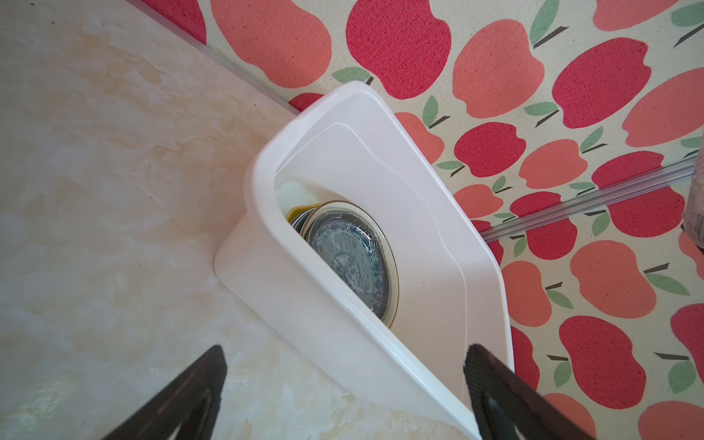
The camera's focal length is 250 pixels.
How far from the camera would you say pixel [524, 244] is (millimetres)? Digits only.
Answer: 809
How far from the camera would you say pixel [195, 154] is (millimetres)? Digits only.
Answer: 306
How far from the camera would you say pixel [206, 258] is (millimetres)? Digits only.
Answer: 273
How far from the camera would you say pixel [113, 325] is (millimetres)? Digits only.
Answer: 207
